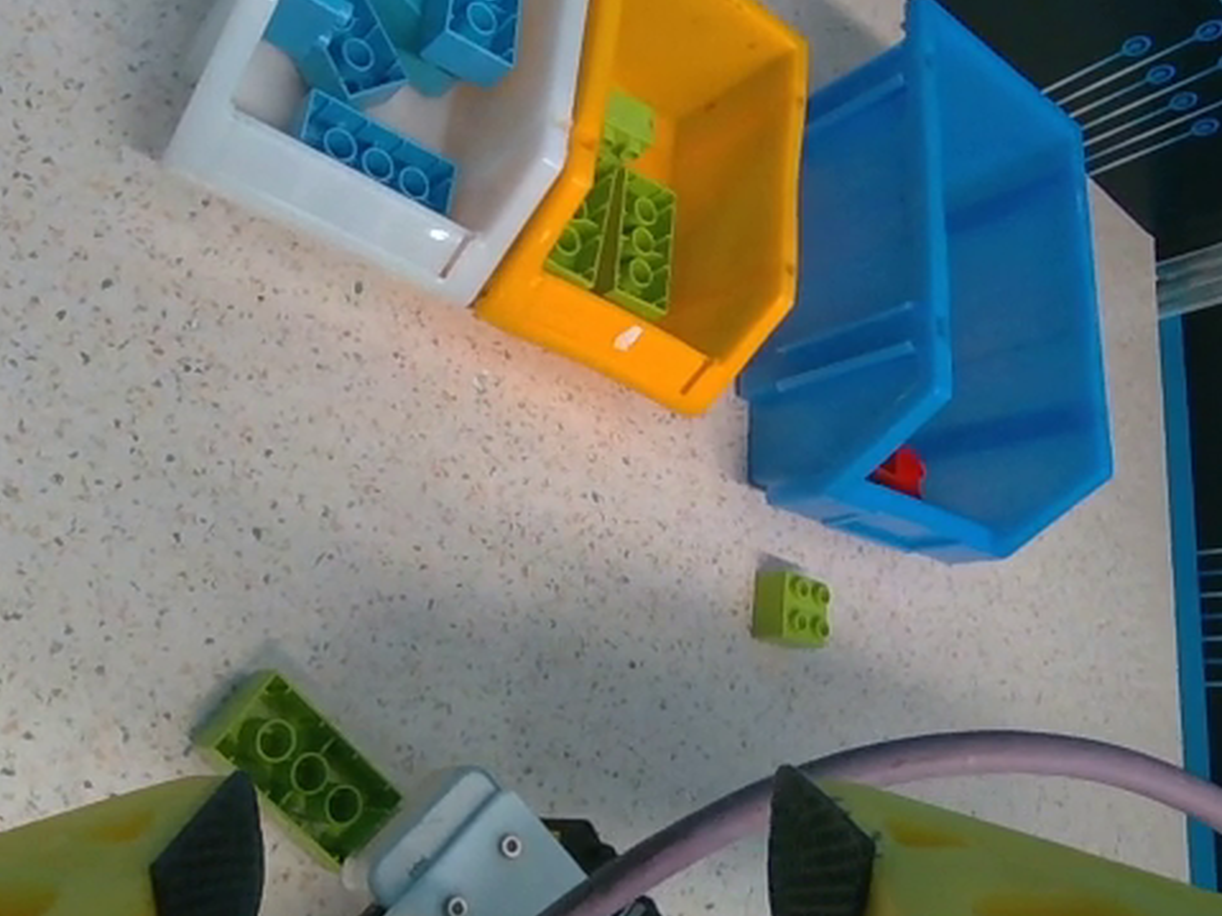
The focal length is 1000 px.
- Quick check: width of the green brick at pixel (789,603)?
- about 3.7 centimeters
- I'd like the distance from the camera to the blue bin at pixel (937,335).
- about 41.2 centimeters
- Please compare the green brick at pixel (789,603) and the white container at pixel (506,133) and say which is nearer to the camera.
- the white container
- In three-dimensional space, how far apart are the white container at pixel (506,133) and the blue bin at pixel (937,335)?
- about 19.7 centimeters
